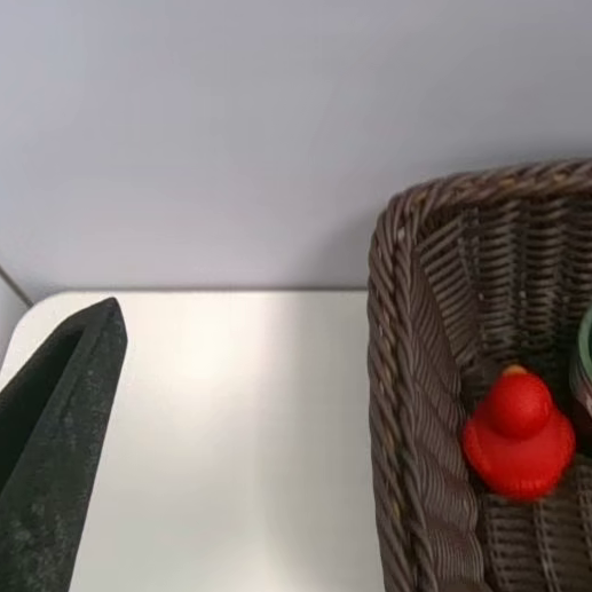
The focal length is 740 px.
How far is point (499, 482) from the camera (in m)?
0.306
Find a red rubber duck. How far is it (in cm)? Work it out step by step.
Pixel: (518, 439)
Edge pixels: (488, 485), (551, 398)
Size in pixels = √((551 − 488)² + (485 − 398)²) = 107 px
Actual size ≈ 4.4 cm
Depth = focal length × actual size ÷ size in pixels = 740 × 4.4 ÷ 107 = 30.4 cm
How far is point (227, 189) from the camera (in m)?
0.339
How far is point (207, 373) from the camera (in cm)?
39.0
